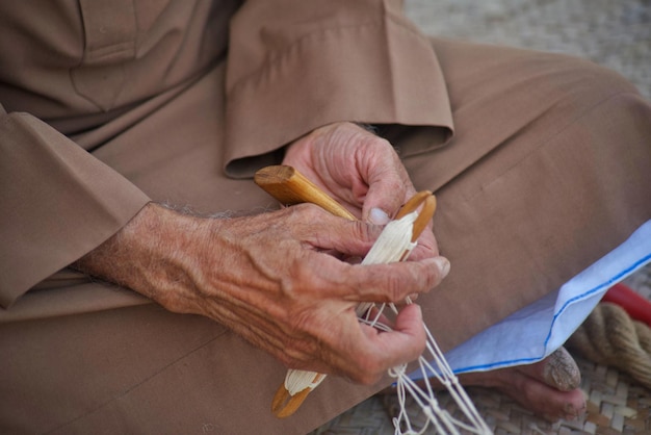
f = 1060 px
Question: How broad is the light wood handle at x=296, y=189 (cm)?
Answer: 1.9 cm wide.

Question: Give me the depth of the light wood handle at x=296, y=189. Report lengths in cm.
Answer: Estimated at 64.6 cm.

